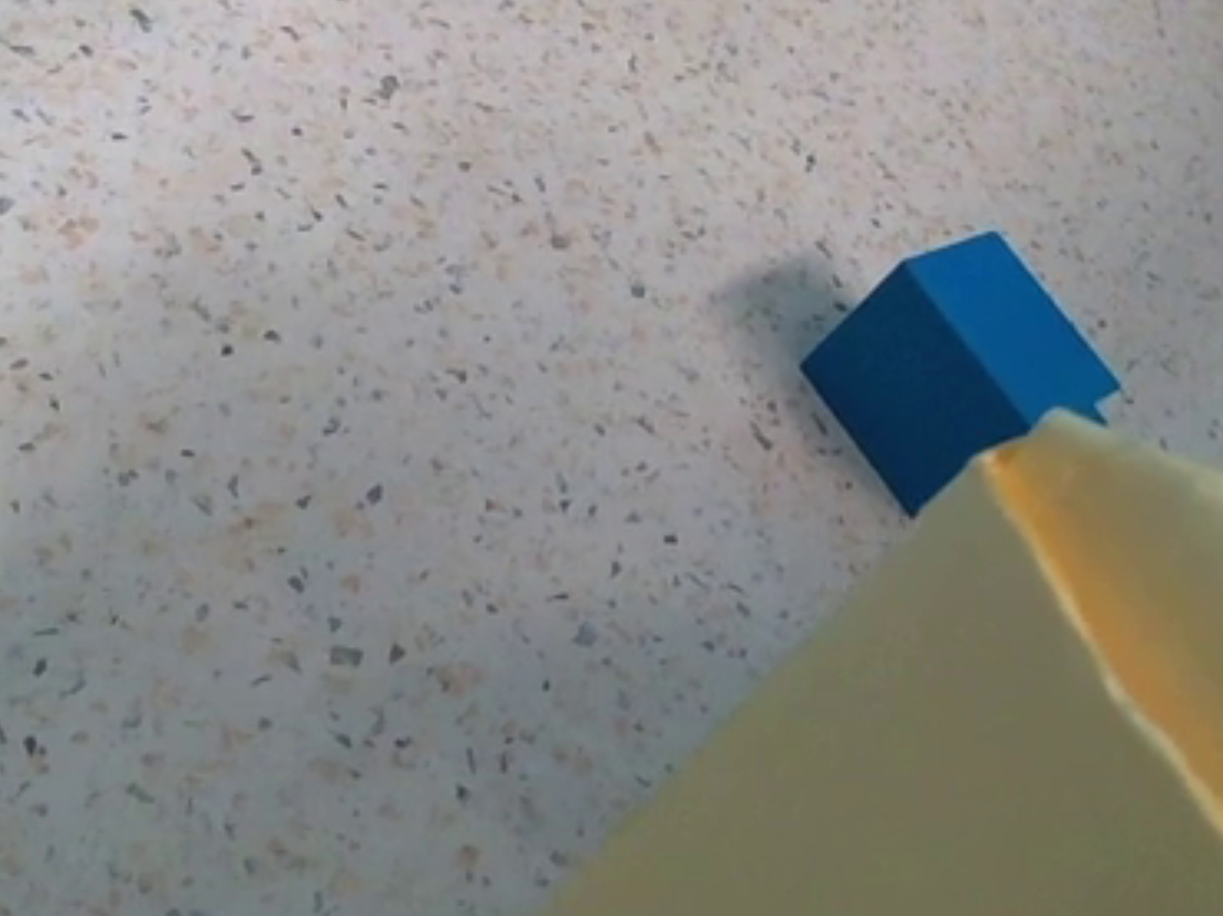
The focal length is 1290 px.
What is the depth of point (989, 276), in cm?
23.5
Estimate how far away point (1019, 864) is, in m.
0.065
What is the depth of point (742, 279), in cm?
25.8
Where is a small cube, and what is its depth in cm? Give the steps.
Position in the image: (960, 368)
Opposite edges: (859, 444), (1054, 302)
Apparent span = √((1054 - 859)² + (444 - 302)²) = 241 px
Actual span ≈ 4.3 cm
Depth = focal length × actual span / apparent span = 1290 × 4.3 / 241 = 23.0 cm
